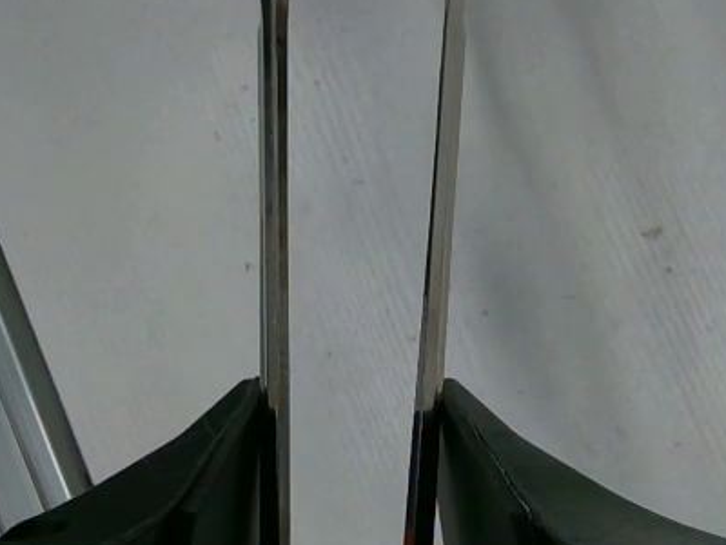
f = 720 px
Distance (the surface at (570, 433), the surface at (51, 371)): 234 millimetres.
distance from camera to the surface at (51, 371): 332 millimetres.
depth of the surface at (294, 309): 300 millimetres.
